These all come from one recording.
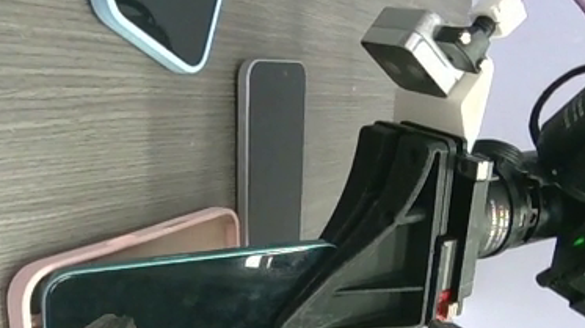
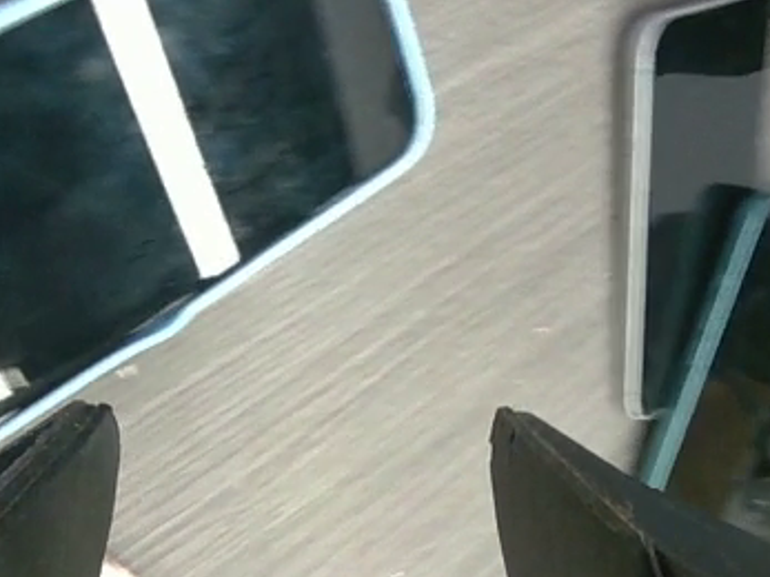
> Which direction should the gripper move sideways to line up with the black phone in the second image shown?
Right.
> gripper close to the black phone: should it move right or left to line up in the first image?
Left.
